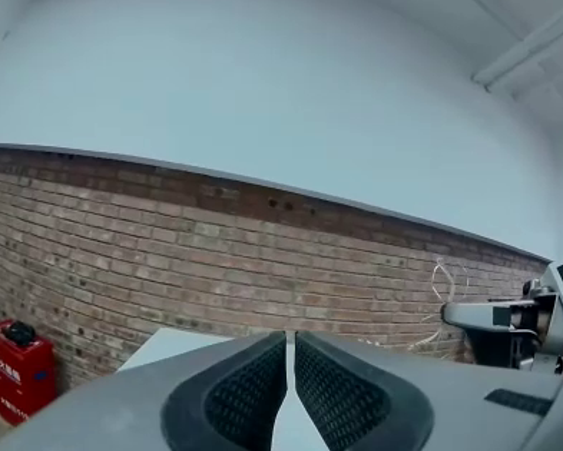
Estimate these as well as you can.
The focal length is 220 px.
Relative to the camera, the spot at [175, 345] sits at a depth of 0.691 m.
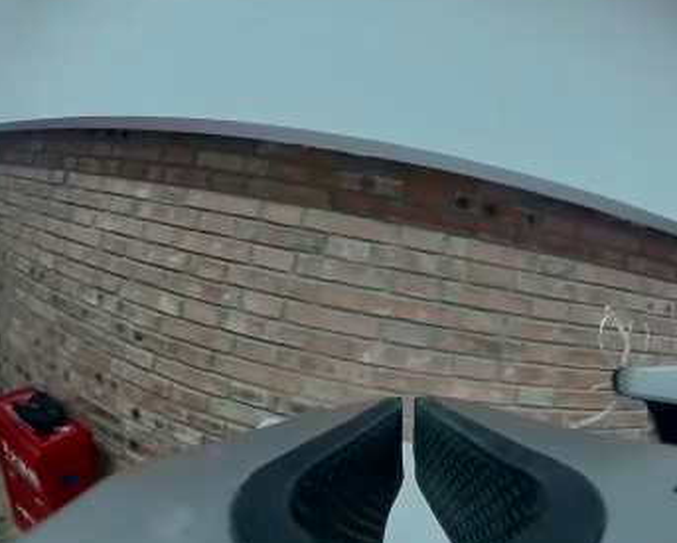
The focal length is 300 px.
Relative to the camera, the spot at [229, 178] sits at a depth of 0.784 m.
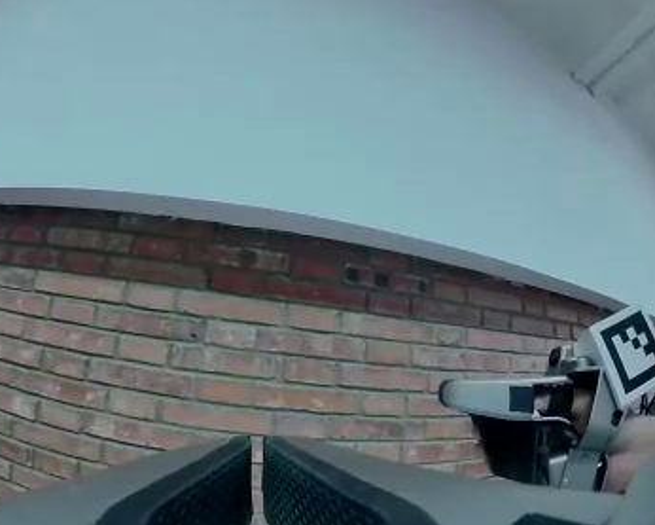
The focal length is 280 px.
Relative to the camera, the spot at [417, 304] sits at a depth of 0.719 m.
